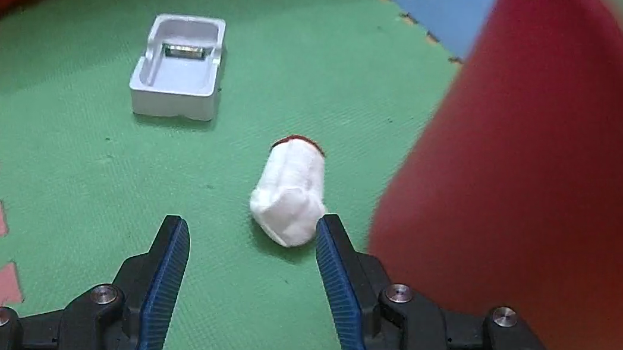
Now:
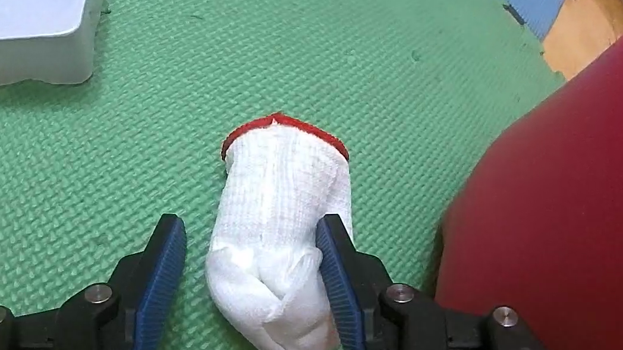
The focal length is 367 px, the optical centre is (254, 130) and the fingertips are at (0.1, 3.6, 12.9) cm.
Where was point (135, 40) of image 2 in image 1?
[233, 104]
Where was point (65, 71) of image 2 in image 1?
[199, 113]
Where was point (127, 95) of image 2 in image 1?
[229, 129]
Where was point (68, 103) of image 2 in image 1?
[199, 129]
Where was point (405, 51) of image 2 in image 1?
[382, 118]
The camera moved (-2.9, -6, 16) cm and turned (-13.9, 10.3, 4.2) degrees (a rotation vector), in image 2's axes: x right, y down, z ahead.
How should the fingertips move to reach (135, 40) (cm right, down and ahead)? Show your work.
Match in image 1: (233, 104)
Lens distortion: too large to triangulate
Depth by eye ≈ 16.0 cm
Right of the camera ≈ -5.5 cm
Down from the camera ≈ -4.2 cm
From the fingertips = (right, down, depth) − fingertips = (-5.5, -4.2, 16.0) − (0.1, 3.6, 12.9) = (-5.6, -7.8, 3.1) cm
Between the fingers? no
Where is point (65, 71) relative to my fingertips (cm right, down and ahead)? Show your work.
Match in image 1: (199, 113)
Lens distortion: too large to triangulate
Depth by eye ≈ 13.7 cm
Right of the camera ≈ -7.9 cm
Down from the camera ≈ -2.5 cm
From the fingertips = (right, down, depth) − fingertips = (-7.9, -2.5, 13.7) − (0.1, 3.6, 12.9) = (-8.0, -6.1, 0.8) cm
Between the fingers? no
